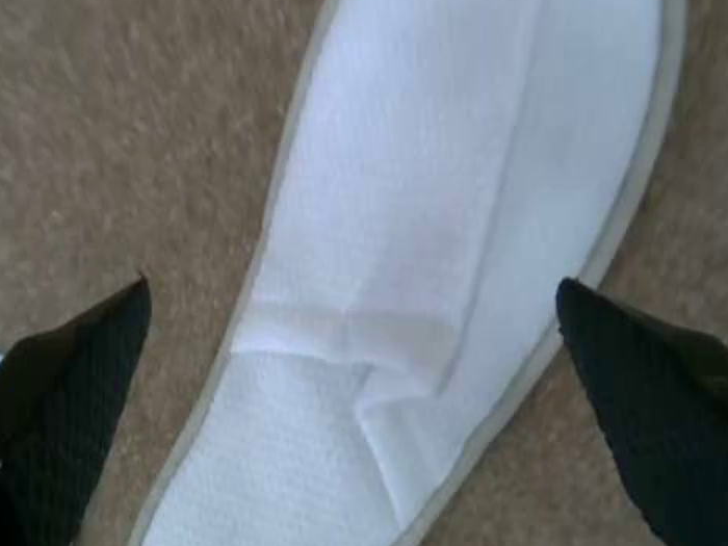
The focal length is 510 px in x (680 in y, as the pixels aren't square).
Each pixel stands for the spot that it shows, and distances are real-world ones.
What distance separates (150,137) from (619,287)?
0.601 ft

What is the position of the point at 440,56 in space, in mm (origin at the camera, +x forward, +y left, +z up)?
(165, -24, 52)

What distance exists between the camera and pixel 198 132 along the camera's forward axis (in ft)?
0.656

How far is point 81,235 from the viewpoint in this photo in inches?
8.37

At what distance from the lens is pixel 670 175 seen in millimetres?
166

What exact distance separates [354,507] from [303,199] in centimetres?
8.2

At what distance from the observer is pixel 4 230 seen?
0.729 ft

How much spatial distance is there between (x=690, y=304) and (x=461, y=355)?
72 mm

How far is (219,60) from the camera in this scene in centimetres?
19.8

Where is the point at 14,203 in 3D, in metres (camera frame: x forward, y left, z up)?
(0.221, 0.166, 0.025)

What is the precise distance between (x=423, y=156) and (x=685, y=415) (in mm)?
98

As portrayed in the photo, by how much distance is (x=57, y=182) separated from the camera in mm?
215

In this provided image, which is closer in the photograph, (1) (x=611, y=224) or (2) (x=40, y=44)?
(1) (x=611, y=224)

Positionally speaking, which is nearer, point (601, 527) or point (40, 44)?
point (601, 527)

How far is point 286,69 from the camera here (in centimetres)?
19.2

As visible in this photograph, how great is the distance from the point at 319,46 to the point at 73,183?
4.81 inches

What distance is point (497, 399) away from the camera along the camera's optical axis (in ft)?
0.551

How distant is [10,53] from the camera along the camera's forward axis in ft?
0.724

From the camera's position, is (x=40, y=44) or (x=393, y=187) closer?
(x=393, y=187)

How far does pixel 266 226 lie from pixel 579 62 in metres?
0.110

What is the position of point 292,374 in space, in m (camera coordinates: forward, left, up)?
(0.172, 0.025, -0.027)
